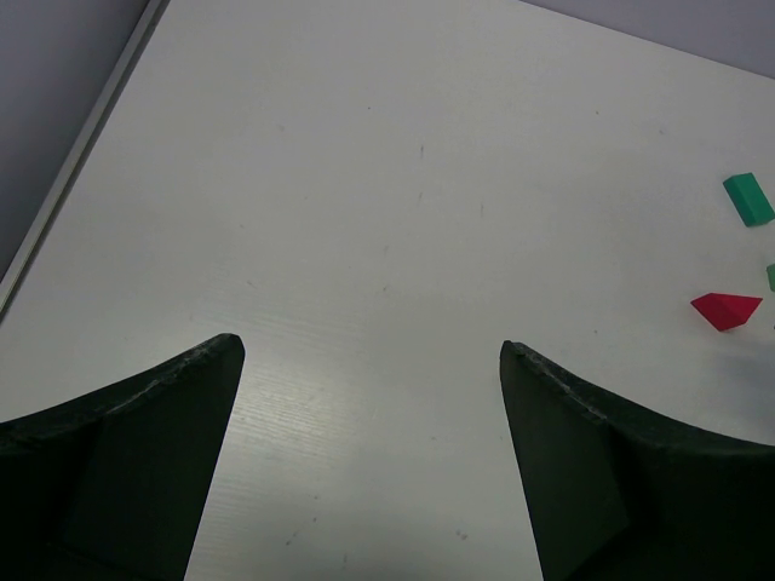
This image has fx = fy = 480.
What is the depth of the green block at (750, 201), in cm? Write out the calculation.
Real span ~ 6.1 cm
Edge pixels: (736, 175), (762, 223)
Span in pixels = sqrt((762 - 736)**2 + (223 - 175)**2) = 55 px
Depth = focal length * real span / span in pixels = 480 * 6.1 / 55 = 53.2 cm
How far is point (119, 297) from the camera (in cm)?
38.8
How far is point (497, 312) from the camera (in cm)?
44.0
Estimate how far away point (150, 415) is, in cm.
9.5
